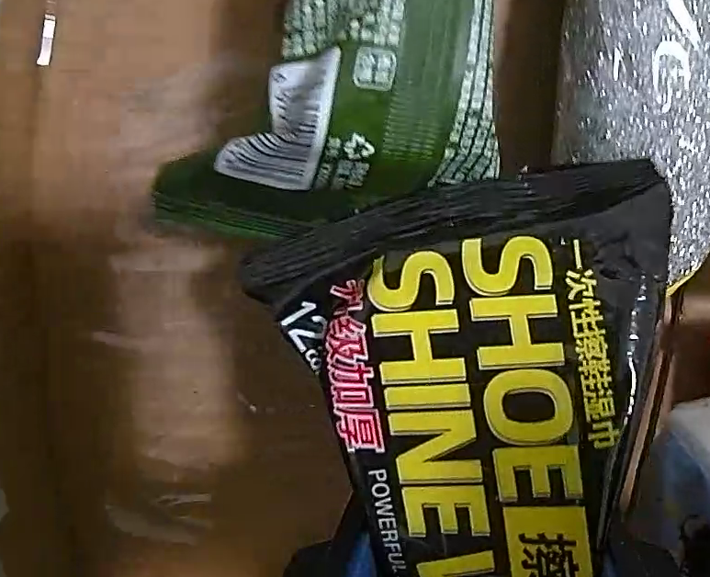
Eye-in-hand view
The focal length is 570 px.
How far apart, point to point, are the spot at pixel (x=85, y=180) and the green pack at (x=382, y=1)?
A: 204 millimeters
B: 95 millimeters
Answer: B: 95 millimeters
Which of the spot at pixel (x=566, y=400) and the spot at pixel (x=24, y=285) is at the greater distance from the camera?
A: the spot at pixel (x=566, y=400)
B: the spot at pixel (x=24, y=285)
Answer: B: the spot at pixel (x=24, y=285)
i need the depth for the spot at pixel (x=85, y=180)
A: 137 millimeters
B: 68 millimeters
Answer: A: 137 millimeters
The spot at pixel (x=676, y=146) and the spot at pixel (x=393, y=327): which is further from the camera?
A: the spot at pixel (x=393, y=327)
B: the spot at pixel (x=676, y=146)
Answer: B: the spot at pixel (x=676, y=146)
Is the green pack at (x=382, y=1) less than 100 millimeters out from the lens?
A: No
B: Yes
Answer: B: Yes
